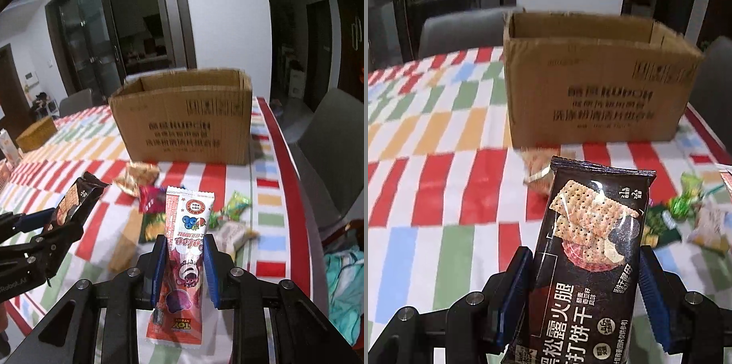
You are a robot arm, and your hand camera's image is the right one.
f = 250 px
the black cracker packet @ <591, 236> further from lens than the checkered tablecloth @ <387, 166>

No

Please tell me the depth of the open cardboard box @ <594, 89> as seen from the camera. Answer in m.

0.257 meters or so.

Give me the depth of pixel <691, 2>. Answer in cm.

180.3 centimeters, roughly.

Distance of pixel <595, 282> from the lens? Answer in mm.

Close to 102 millimeters.

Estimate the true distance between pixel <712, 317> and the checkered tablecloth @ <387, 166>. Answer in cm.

39.2 centimeters or so.

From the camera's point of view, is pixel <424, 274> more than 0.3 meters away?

No

